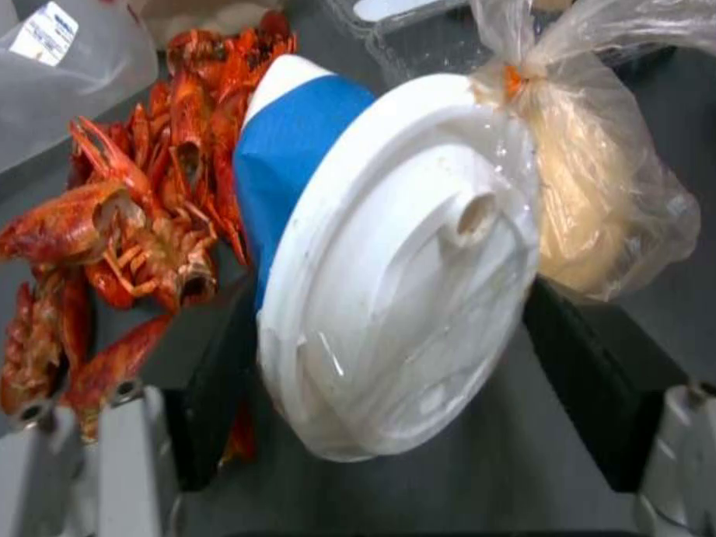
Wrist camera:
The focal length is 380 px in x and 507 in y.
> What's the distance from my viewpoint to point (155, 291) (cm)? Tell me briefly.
It's 14.6 cm away.
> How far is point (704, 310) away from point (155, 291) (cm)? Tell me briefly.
Just about 22.0 cm.
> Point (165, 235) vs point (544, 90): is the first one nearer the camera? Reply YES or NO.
NO
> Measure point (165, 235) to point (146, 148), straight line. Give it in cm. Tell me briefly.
The distance is about 6.9 cm.
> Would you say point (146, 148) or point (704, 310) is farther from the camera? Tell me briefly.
That would be point (146, 148).
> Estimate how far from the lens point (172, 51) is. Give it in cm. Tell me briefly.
I'd say 25.1 cm.
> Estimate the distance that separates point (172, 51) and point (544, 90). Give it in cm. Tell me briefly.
~23.1 cm
